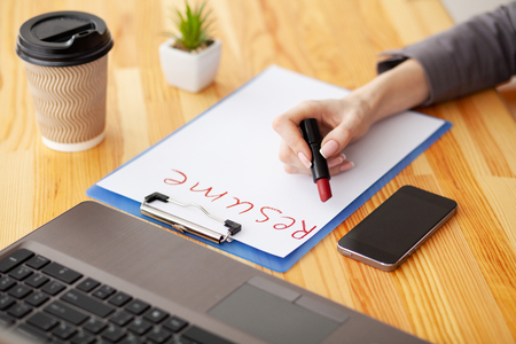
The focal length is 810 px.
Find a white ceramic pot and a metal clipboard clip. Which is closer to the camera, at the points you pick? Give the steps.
White ceramic pot: at (189, 65), depth ~ 90.6 cm
Metal clipboard clip: at (185, 223), depth ~ 71.8 cm
Compare the depths: 71.8 < 90.6
Closer: metal clipboard clip
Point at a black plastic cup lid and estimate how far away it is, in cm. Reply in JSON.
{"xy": [63, 39], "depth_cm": 77.3}
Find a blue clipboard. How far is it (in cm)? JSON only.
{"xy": [251, 250], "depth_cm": 70.8}
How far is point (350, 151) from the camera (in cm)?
83.9
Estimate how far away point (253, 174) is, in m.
0.797
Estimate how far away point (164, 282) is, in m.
0.665
